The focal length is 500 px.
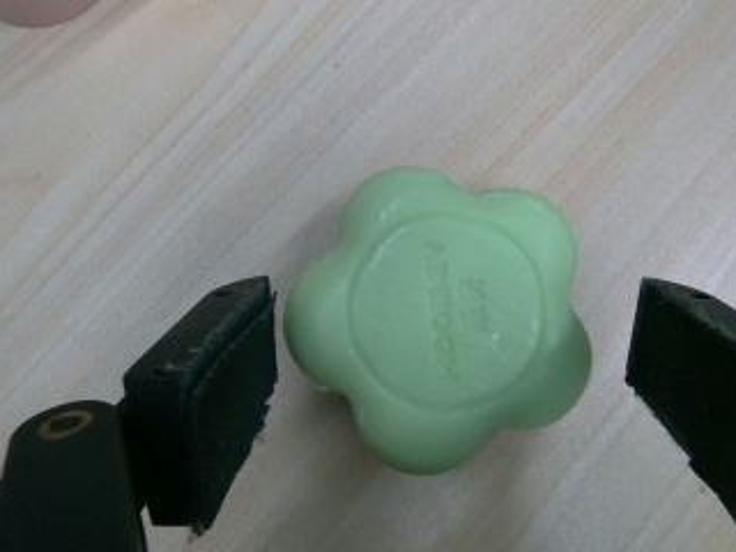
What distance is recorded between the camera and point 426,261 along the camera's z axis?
97mm

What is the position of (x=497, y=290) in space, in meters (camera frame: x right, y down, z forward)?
(0.025, 0.003, 0.095)

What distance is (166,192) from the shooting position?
0.140 metres

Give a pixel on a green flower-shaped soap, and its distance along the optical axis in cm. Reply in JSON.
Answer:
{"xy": [440, 316], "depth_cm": 9.5}

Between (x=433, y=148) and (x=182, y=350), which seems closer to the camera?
(x=182, y=350)

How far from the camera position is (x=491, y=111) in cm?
13.8

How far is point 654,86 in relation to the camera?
137mm

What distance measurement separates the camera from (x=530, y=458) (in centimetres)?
12.5

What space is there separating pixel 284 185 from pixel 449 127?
4.8 centimetres

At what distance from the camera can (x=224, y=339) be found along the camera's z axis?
0.250 feet

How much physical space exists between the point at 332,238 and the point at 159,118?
0.193 feet

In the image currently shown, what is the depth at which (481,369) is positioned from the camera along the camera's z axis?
0.093 metres

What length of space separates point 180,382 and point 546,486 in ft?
0.324

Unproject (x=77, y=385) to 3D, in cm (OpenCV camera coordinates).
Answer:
(-7.4, 2.8, 13.3)

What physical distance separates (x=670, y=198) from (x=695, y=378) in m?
0.076

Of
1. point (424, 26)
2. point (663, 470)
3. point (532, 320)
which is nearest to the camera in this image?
point (532, 320)

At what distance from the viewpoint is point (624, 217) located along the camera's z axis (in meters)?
0.132
